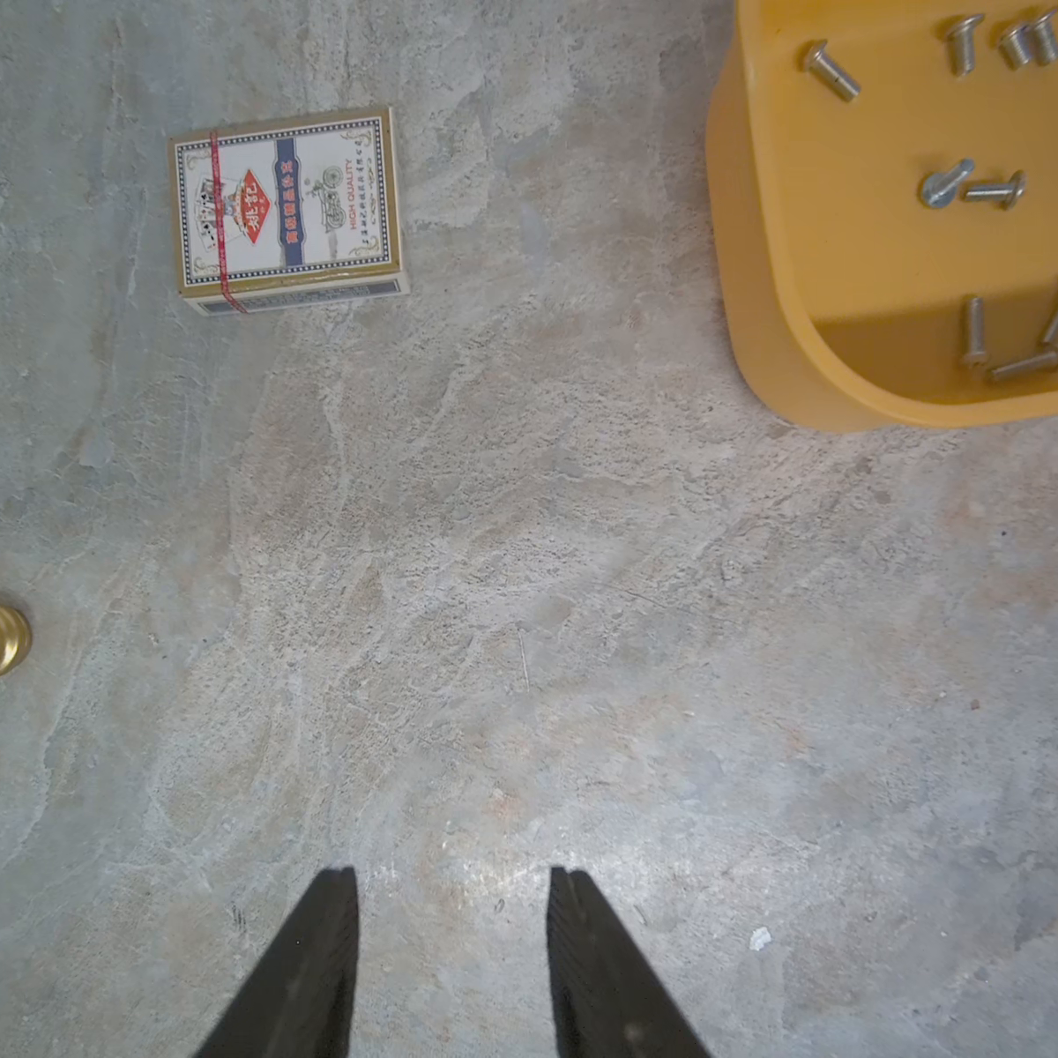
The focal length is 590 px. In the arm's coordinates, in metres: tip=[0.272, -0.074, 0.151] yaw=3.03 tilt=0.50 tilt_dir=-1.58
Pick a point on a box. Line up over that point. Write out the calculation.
Box: at (299, 218)
Where the gripper would land: (478, 698)
Gap right in the picture ~ -0.066 m
Gap up in the picture ~ 0.172 m
Picture right, in the arm's axes = (cos(yaw), sin(yaw)) = (cos(3.03), sin(3.03)) = (-0.994, 0.111)
Picture up, in the arm's axes = (-sin(yaw), cos(yaw)) = (-0.111, -0.994)
Move = gap right * picture right + gap up * picture up = -0.066 * (-0.994, 0.111) + 0.172 * (-0.111, -0.994) = (0.047, -0.178) m
Target = tip + move = (0.272, -0.074) + (0.047, -0.178) = (0.319, -0.252) m
Distance to move = sqrt(0.047**2 + (-0.178)**2) = 0.184 m
Already lined up (within 0.02 m)? 0.184 >= 0.02, so no
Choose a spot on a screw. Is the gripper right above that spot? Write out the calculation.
Screw: at (816, 60)
Where the gripper would land: (478, 698)
Gap right in the picture ~ 0.126 m
Gap up in the picture ~ 0.221 m
Picture right, in the arm's axes = (cos(yaw), sin(yaw)) = (cos(3.03), sin(3.03)) = (-0.994, 0.111)
Picture up, in the arm's axes = (-sin(yaw), cos(yaw)) = (-0.111, -0.994)
Move = gap right * picture right + gap up * picture up = 0.126 * (-0.994, 0.111) + 0.221 * (-0.111, -0.994) = (-0.150, -0.206) m
Target = tip + move = (0.272, -0.074) + (-0.150, -0.206) = (0.122, -0.280) m
Distance to move = sqrt((-0.150)**2 + (-0.206)**2) = 0.255 m
Lined up (within 0.02 m)? 0.255 >= 0.02, so no
